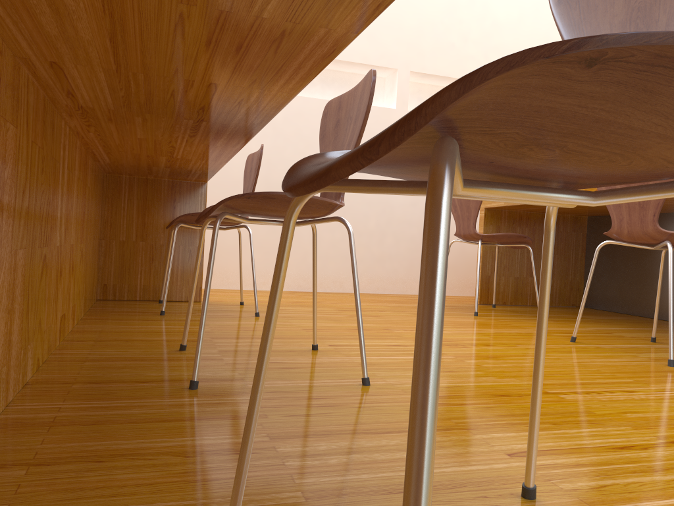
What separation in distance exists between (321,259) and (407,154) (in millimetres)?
3307

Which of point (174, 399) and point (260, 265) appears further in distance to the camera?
point (260, 265)

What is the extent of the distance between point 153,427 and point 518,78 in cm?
80

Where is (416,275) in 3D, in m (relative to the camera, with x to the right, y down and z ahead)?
(0.53, 0.15, 3.88)

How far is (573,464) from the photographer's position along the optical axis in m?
0.83

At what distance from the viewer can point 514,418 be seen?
1.05 meters

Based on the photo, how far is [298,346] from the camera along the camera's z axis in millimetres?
1677

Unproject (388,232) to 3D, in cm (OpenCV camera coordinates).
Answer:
(34, -13, 381)

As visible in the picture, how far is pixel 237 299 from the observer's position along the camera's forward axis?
293 cm

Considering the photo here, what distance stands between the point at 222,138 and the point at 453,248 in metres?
2.68

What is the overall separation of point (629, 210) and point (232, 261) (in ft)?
7.46

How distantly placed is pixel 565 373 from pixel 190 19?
1242 millimetres

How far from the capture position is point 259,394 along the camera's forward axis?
0.58 m

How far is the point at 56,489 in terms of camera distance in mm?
661

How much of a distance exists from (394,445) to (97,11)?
708 mm

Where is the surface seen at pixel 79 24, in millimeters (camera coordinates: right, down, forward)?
(-330, -292, 748)

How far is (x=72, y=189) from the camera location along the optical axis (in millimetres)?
1606

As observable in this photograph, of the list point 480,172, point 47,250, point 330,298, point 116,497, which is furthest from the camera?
point 330,298

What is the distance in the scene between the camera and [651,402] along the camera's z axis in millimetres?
1223

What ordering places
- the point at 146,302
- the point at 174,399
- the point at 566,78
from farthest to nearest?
the point at 146,302, the point at 174,399, the point at 566,78

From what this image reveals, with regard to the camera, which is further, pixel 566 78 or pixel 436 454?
pixel 436 454

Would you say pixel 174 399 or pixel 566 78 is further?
pixel 174 399

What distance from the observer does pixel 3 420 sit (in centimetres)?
89
